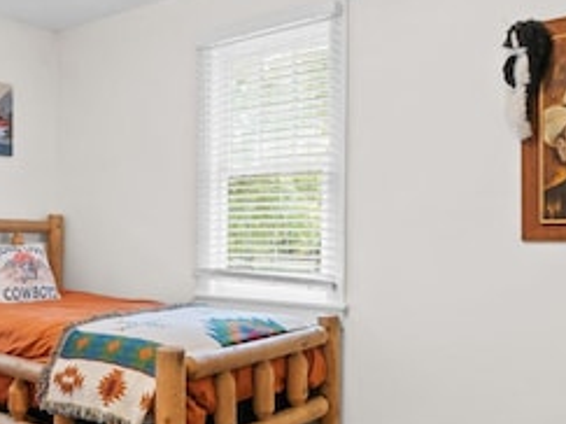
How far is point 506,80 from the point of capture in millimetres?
2780

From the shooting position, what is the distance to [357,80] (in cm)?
315

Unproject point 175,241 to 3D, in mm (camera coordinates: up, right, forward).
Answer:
(-167, -616, 3725)

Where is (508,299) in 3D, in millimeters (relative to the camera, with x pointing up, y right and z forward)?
(-347, 850, 2786)

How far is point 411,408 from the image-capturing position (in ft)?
9.75

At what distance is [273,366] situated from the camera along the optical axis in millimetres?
2697

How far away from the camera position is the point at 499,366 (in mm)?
2793

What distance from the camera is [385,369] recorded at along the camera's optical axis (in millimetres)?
3040

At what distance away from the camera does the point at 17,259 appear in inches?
139

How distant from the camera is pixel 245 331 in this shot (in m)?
2.65

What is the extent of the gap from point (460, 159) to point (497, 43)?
1.53ft

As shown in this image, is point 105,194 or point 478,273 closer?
point 478,273

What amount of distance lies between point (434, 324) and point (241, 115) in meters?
1.44

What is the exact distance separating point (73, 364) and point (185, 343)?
0.45 metres

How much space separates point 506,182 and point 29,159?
2.81 meters

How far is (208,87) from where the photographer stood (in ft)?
12.0

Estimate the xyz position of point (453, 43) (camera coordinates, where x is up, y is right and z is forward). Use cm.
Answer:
(68, 66, 293)

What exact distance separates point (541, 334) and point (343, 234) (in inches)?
35.1

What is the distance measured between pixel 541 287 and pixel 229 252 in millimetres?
1508

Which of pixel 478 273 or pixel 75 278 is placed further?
pixel 75 278
